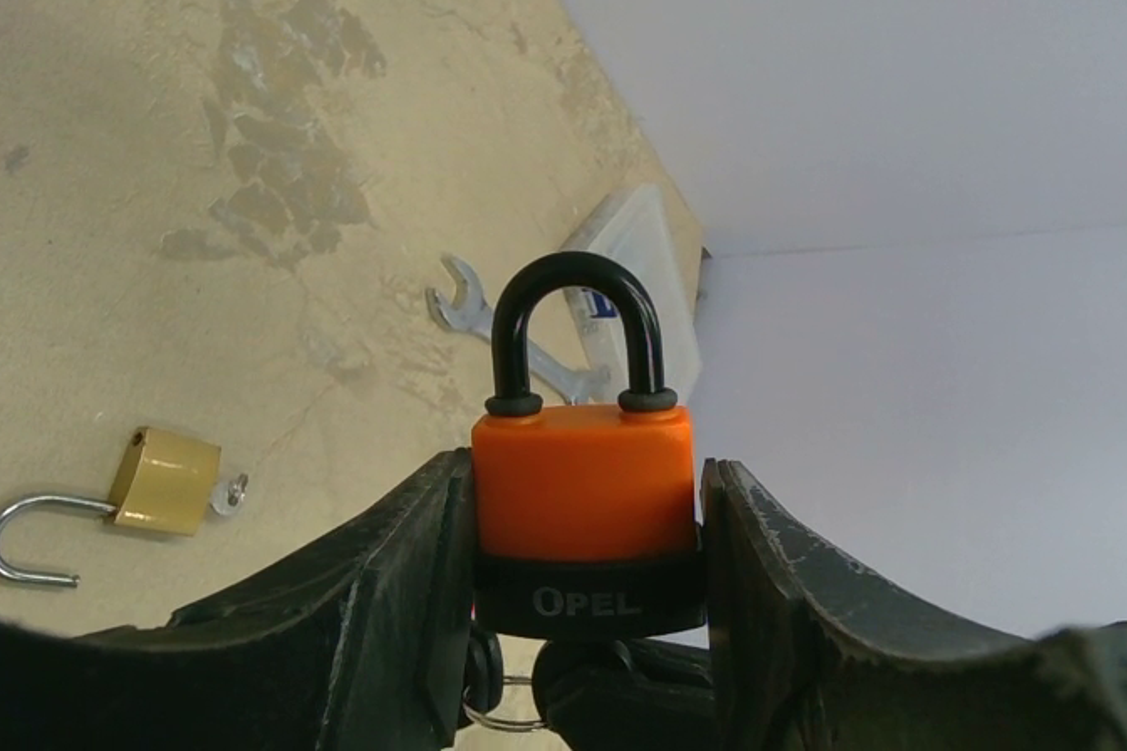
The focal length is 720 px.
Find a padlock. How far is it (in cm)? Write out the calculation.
Position in the image: (589, 574)
Endpoints: (582, 253), (590, 639)
Span in the image = sqrt((590 - 582)^2 + (639 - 253)^2) = 386 px
Physical span ≈ 6.8 cm
Depth = focal length * physical span / span in the image = 720 * 6.8 / 386 = 12.7 cm
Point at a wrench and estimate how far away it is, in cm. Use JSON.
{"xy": [462, 314], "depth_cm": 44.5}
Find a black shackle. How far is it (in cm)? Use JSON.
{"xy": [571, 269], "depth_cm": 13.3}
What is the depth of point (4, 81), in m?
0.237
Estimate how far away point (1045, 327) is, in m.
0.742
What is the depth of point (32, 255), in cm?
24.4
